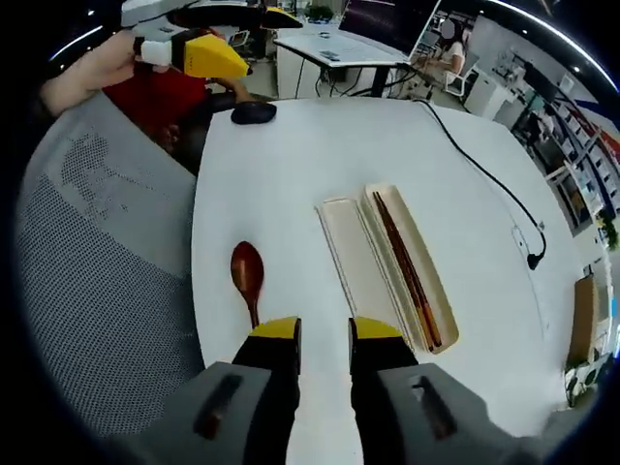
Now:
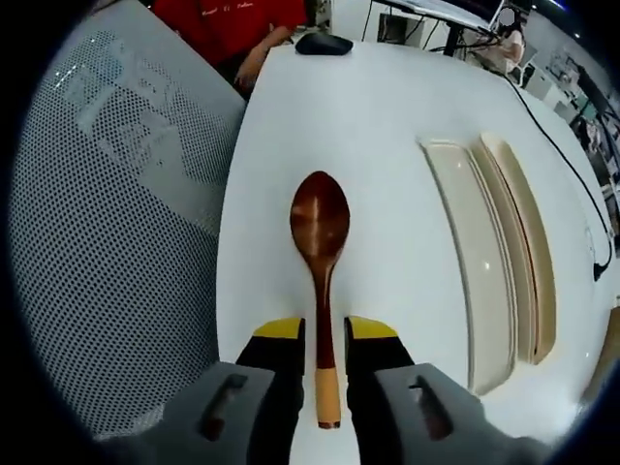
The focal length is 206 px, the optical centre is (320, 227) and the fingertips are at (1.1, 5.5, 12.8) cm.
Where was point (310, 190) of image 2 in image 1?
[240, 253]
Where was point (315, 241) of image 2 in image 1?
[246, 284]
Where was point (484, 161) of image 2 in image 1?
[368, 209]
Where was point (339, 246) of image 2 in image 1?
[259, 287]
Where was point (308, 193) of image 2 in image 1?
[239, 255]
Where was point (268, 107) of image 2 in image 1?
[213, 183]
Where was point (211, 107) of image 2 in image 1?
[166, 181]
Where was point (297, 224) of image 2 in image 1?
[234, 273]
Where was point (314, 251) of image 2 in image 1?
[244, 289]
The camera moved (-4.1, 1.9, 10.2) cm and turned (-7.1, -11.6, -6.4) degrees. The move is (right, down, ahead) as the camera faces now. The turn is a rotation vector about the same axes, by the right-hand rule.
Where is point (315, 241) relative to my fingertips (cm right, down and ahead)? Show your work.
In image 1: (246, 284)
Lens distortion: too large to triangulate
Estimated depth ≈ 13.7 cm
Right of the camera = (x − centre x) × depth / focal length = (315 − 320) × 13.7 / 206 = -0.3 cm
Down from the camera = (y − centre y) × depth / focal length = (241 − 227) × 13.7 / 206 = 0.9 cm
Offset = (right, down, depth) − fingertips = (-0.3, 0.9, 13.7) − (1.1, 5.5, 12.8) = (-1.4, -4.6, 0.9) cm
Between the fingers? no
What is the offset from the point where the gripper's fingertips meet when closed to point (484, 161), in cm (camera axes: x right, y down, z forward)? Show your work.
In image 1: (368, 209)
Lens distortion: too large to triangulate
Estimated depth ≈ 15.4 cm
Right of the camera ≈ 17.1 cm
Down from the camera ≈ -6.9 cm
Offset = (right, down, depth) − fingertips = (17.1, -6.9, 15.4) − (1.1, 5.5, 12.8) = (16.0, -12.4, 2.6) cm
Between the fingers? no
